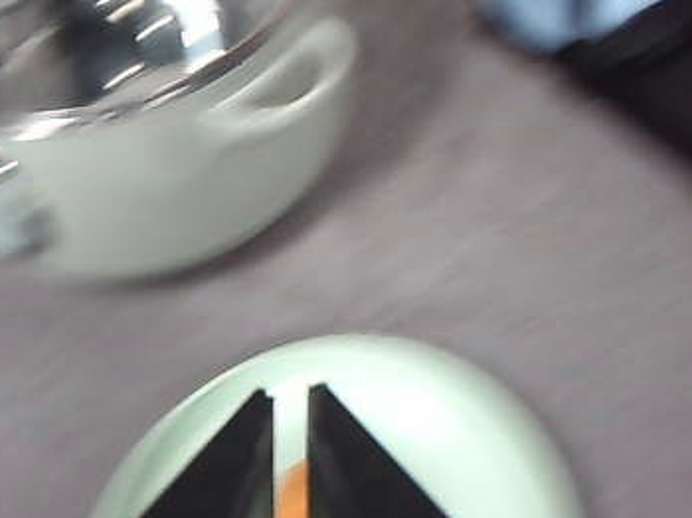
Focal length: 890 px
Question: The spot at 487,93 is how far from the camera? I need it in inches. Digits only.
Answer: 21.6

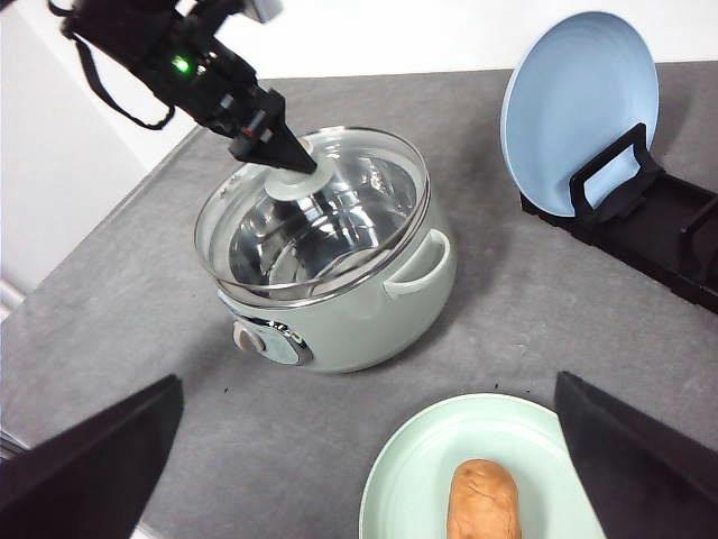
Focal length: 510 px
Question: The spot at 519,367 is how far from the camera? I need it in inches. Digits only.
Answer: 18.8

